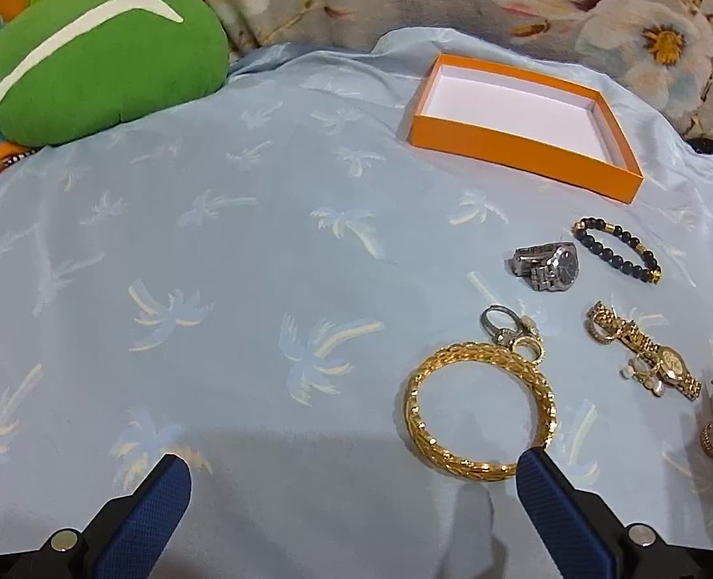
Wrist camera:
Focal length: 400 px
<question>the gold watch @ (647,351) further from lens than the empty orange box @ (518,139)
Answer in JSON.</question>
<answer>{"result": false}</answer>
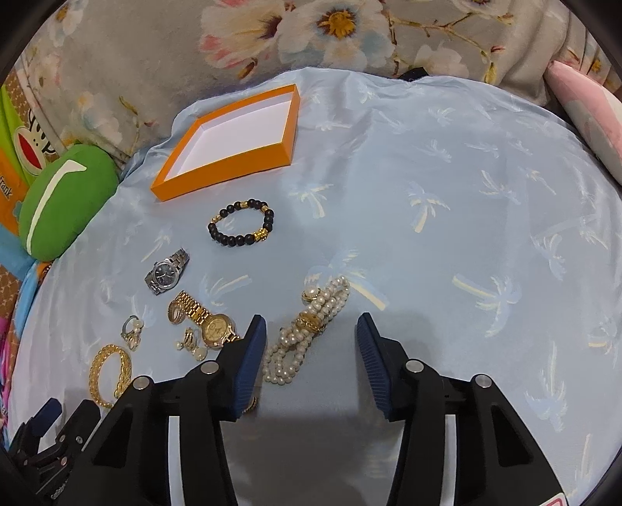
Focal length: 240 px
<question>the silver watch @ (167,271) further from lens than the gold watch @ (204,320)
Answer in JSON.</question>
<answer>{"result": true}</answer>
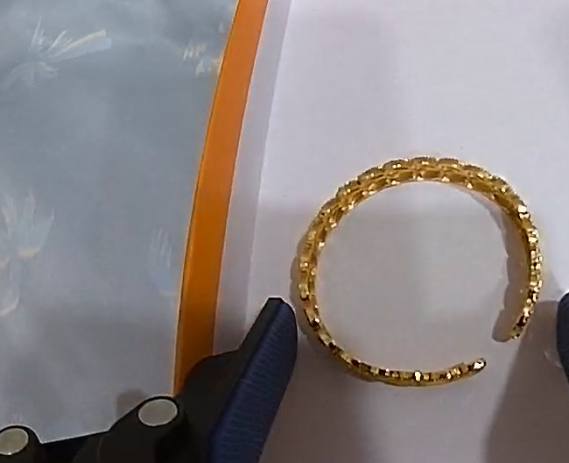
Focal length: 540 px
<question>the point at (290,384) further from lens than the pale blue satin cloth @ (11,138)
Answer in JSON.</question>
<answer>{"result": false}</answer>
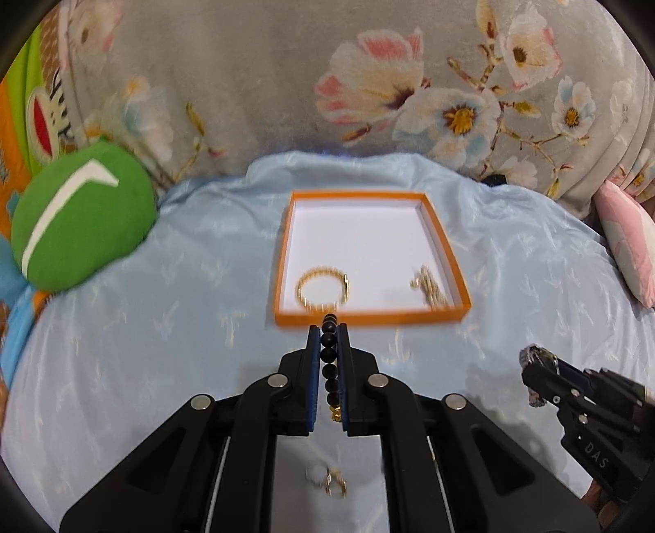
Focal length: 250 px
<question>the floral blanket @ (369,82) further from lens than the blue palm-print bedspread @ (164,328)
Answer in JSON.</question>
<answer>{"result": true}</answer>
